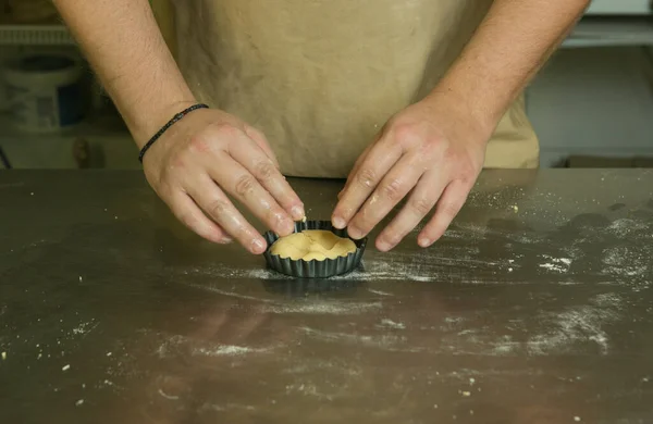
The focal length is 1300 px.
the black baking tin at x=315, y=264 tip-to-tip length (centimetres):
9.5
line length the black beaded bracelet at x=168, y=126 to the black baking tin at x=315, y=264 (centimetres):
21.2
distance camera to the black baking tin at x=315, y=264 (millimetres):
1257
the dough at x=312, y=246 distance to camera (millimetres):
1308
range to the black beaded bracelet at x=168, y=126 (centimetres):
131.9
